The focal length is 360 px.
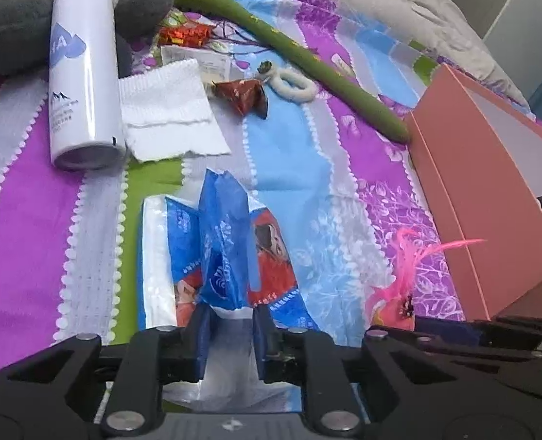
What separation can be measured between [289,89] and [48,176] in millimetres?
281

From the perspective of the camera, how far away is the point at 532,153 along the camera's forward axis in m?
0.489

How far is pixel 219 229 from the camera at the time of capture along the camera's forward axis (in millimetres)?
176

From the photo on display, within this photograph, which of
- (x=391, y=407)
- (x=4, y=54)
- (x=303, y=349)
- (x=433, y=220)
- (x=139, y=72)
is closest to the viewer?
(x=391, y=407)

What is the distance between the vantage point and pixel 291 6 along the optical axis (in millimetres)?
553

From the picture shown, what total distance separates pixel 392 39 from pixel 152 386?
2.337ft

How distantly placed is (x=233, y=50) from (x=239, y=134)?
0.187 metres

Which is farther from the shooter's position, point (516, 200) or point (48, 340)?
point (516, 200)

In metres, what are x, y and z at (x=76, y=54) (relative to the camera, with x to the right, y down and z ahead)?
(-0.147, -0.131, 0.233)

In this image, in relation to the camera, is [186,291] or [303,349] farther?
[186,291]

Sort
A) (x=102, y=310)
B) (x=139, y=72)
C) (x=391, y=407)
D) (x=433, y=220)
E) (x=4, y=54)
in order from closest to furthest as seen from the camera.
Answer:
(x=391, y=407)
(x=102, y=310)
(x=4, y=54)
(x=139, y=72)
(x=433, y=220)

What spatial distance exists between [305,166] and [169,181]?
126mm

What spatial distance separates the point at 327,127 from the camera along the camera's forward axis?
400mm

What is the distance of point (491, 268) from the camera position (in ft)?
0.913

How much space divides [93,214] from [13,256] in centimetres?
6.5

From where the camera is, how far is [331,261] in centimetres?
28.6

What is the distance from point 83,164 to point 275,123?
0.202 m

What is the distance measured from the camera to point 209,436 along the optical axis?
5.3 centimetres

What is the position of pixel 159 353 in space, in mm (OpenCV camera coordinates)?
(-29, 35, 88)

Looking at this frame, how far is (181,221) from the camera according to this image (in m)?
0.183

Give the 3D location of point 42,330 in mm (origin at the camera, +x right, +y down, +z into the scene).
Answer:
(-129, 63, 171)

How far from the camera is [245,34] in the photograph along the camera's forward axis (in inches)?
18.80

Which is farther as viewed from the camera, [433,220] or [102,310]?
[433,220]
